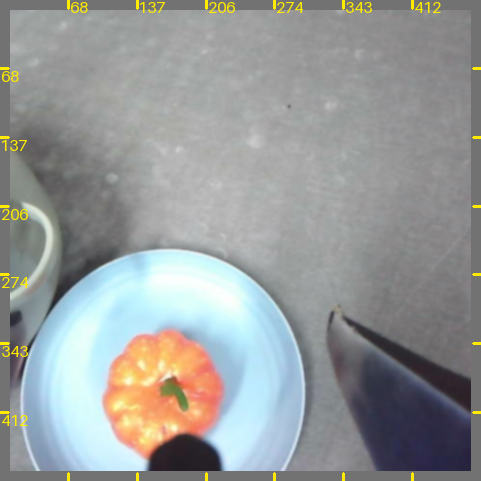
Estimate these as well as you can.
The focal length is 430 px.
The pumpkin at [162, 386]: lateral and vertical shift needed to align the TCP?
In its own frame, the gripper should go toward the pumpkin at [162, 386] by 1.0cm to the left and 11.3cm down.
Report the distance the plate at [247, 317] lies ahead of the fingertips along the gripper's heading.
Only counting the approach direction, the plate at [247, 317] is forward of the fingertip plane by 18.1cm.
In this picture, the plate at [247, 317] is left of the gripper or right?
Relative to the gripper, the plate at [247, 317] is on the right.
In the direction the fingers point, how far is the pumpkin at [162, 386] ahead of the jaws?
The remaining forward travel before the fingers are even with the pumpkin at [162, 386] is 10.6cm.
